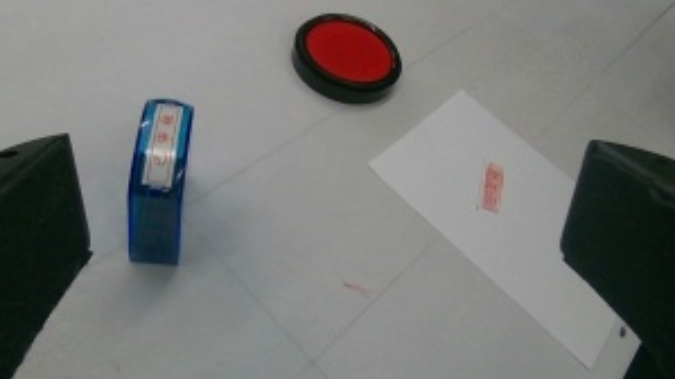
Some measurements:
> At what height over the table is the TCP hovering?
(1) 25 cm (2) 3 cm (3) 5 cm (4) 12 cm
4
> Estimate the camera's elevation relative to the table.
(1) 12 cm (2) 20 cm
2
